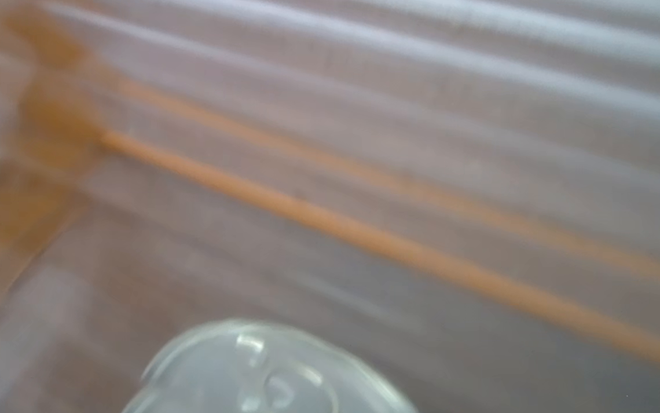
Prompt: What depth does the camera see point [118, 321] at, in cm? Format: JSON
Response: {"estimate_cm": 16.2}

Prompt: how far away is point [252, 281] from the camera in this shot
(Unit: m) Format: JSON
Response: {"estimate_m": 0.182}

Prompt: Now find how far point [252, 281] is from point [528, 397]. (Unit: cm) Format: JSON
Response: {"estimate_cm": 12.2}

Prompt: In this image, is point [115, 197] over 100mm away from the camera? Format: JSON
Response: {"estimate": true}

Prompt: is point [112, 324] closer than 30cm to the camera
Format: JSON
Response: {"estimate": true}

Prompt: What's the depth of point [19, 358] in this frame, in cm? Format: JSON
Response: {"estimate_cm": 14.7}

